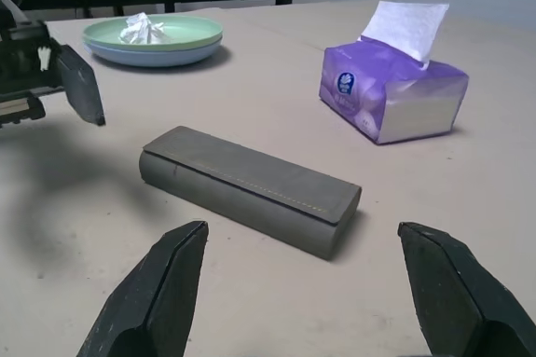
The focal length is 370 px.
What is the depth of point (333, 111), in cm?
40.7
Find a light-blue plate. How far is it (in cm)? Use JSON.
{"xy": [141, 59], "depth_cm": 44.9}
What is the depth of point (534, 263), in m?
0.234
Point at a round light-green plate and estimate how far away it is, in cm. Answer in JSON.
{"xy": [190, 32], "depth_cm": 57.4}
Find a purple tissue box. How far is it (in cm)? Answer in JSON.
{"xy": [395, 97], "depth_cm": 33.0}
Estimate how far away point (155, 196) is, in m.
0.260
